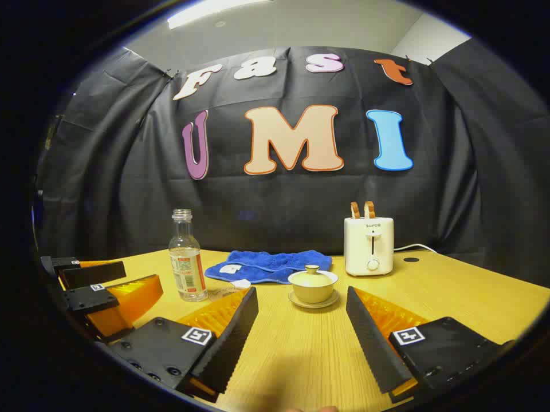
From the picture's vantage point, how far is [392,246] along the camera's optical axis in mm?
386

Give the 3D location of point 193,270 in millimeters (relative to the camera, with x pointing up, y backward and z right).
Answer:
(-136, -303, -161)

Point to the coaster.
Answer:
(222, 293)

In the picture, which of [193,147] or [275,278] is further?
[193,147]

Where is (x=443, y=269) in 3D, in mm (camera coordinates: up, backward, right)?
(-207, -319, 469)

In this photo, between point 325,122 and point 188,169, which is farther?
point 188,169

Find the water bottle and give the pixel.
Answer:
(188, 264)

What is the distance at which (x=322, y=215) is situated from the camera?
0.664 meters

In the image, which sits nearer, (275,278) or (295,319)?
(295,319)

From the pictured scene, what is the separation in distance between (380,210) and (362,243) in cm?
27.4

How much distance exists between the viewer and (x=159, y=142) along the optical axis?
84.4 cm

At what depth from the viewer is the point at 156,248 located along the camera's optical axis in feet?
2.866

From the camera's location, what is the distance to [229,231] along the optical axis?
76.1 centimetres

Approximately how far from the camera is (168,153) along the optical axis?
2.707ft

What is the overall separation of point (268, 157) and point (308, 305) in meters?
0.578

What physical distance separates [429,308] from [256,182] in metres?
0.694

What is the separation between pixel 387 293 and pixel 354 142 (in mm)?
602

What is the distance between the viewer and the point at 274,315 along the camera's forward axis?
0.267 meters

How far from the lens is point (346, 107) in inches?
24.08
